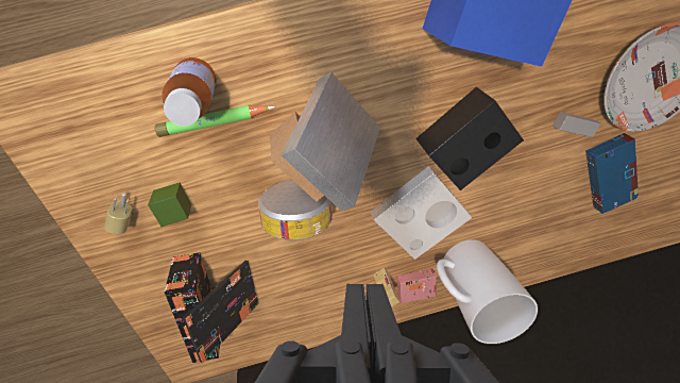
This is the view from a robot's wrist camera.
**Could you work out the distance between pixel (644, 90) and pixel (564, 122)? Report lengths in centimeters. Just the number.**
11.6

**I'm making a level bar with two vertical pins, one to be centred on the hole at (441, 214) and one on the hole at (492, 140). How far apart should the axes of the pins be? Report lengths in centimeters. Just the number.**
12.4

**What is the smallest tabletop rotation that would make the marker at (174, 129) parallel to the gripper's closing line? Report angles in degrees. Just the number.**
10

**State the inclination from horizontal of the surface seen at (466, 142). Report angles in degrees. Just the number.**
0

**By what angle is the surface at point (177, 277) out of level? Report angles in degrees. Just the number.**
90

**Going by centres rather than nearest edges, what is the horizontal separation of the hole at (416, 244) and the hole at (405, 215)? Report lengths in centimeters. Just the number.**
5.5

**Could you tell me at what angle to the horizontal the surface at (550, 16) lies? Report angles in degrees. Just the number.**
0

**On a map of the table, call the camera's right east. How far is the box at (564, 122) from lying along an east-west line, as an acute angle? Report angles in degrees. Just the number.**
15

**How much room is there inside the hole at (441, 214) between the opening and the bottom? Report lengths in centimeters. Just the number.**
1.7

